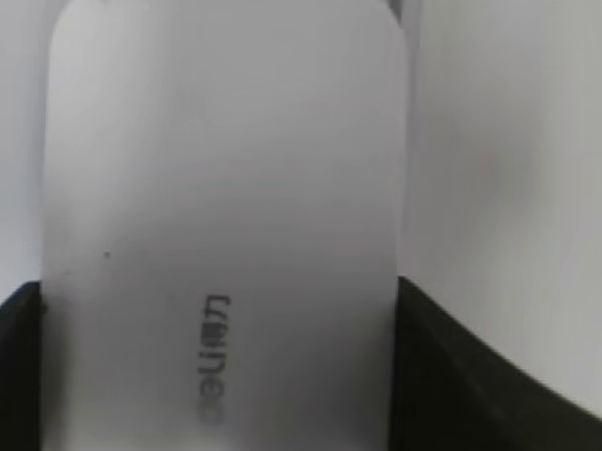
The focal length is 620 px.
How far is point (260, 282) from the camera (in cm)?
10.3
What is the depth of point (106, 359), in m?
0.103
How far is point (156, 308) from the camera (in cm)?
10.3
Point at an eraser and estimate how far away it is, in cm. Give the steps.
Pixel: (223, 224)
Opposite edges: (44, 243), (394, 250)
Span in pixels = sqrt((394 - 44)^2 + (250 - 243)^2) = 350 px
Real span: about 5.8 cm
Depth = focal length * real span / span in pixels = 620 * 5.8 / 350 = 10.3 cm
